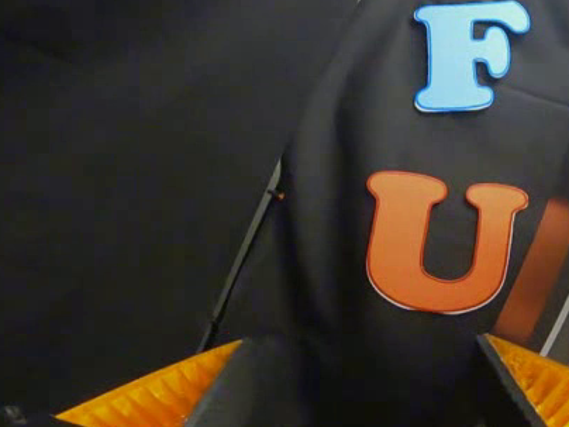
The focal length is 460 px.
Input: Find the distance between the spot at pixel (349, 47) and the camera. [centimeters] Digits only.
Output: 100.6
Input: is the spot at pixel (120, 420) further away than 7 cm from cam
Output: yes
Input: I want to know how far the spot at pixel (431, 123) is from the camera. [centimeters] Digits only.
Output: 91.9
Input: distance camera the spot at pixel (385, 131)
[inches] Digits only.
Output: 37.6
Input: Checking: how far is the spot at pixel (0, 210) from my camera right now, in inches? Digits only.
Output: 21.6
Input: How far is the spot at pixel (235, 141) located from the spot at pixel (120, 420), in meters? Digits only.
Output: 0.809
